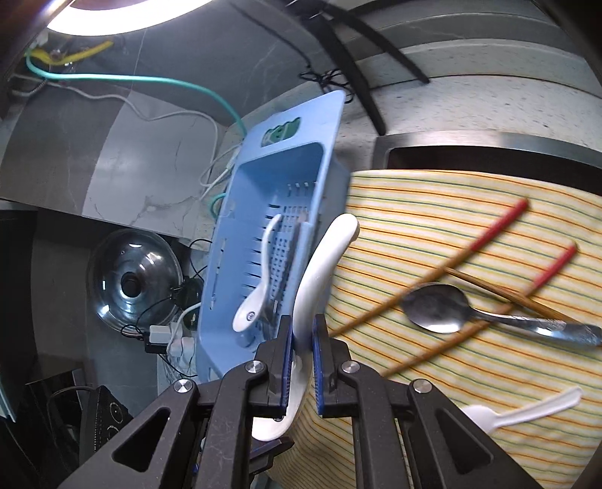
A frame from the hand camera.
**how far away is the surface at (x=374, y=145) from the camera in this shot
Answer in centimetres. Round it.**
About 24 centimeters.

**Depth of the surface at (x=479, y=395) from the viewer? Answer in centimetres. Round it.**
About 10 centimeters.

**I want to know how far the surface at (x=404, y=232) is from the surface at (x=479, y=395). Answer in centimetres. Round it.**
About 14 centimeters.

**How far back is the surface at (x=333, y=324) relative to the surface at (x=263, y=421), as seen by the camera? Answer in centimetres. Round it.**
About 6 centimeters.

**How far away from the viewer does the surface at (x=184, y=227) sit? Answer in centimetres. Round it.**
About 48 centimeters.

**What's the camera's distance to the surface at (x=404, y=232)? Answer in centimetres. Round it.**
About 17 centimeters.

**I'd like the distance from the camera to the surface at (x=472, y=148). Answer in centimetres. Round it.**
About 16 centimeters.

